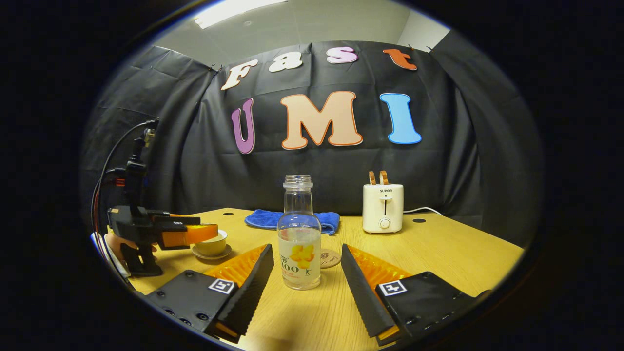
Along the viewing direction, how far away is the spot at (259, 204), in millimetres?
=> 797
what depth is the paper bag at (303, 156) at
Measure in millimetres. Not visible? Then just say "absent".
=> absent
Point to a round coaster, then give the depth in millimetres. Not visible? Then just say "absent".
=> (330, 257), 285 mm
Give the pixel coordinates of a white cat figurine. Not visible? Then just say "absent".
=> absent
